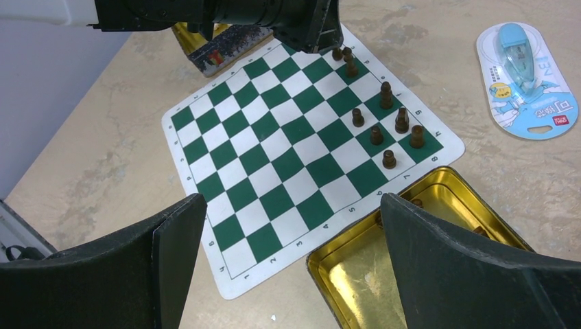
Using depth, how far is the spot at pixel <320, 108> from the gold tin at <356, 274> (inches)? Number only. 8.7
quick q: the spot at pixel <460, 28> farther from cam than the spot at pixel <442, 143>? yes
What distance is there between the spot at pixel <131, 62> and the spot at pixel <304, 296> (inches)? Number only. 22.6
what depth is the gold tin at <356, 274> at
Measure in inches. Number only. 12.3
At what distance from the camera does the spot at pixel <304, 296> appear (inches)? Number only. 12.8
